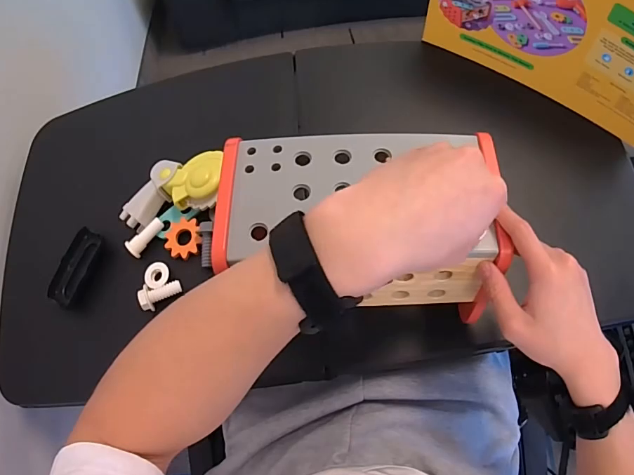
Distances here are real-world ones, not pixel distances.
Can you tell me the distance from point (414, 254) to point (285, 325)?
0.082 m

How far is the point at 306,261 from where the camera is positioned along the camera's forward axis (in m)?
0.220

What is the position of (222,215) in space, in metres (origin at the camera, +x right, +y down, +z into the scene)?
(-0.078, -0.019, 0.352)

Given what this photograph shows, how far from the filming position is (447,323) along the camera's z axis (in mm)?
464

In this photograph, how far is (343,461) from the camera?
428 mm

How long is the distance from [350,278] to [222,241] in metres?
0.150

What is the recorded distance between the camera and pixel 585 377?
27.4 centimetres

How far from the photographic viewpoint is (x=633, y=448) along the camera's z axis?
0.260 metres

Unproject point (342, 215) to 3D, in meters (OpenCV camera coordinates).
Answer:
(0.013, -0.012, 0.234)

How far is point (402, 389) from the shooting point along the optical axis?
0.467m

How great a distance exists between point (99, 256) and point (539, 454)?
68.9 centimetres

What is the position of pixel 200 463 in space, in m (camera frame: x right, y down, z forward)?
(-0.188, 0.334, 0.574)

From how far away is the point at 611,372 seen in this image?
27.9 cm

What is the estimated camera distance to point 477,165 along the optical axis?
0.791ft

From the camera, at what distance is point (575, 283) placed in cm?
29.0
